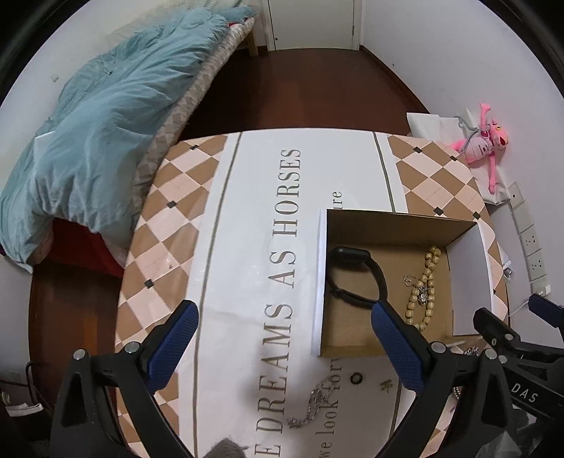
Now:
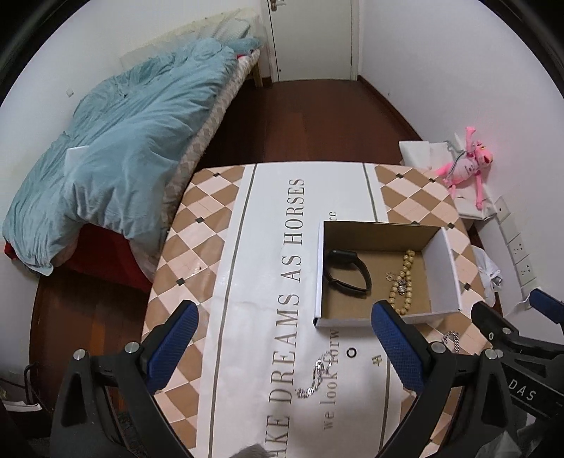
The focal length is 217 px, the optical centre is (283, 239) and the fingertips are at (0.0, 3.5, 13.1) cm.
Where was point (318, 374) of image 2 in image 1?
[314, 403]
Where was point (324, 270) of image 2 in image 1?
[326, 277]
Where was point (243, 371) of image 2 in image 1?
[224, 396]
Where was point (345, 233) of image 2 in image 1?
[353, 223]
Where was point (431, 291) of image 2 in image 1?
[455, 299]
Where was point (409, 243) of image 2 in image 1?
[433, 238]
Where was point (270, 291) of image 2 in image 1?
[255, 298]
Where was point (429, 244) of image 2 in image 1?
[459, 240]
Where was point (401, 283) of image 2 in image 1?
[422, 291]
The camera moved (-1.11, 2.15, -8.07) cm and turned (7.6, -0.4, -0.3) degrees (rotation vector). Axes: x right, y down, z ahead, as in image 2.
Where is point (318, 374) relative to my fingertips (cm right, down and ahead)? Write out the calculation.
Match in image 1: (314, 403)
Lens distortion: too large to triangulate
Depth ≈ 23.1 cm
Right of the camera ≈ 4.4 cm
Down from the camera ≈ 16.9 cm
Offset = (right, down, depth) - fingertips = (4.4, 16.9, 23.1) - (0.0, 3.5, 13.1) = (4.4, 13.4, 10.0) cm
Would closing now pinch that exact spot? no
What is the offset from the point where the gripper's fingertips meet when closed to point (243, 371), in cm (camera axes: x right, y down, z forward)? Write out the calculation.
Match in image 1: (224, 396)
Lens distortion: too large to triangulate
Depth ≈ 24.1 cm
Right of the camera ≈ -5.2 cm
Down from the camera ≈ 17.2 cm
Offset = (right, down, depth) - fingertips = (-5.2, 17.2, 24.1) - (0.0, 3.5, 13.1) = (-5.2, 13.7, 11.0) cm
Would closing now pinch that exact spot? no
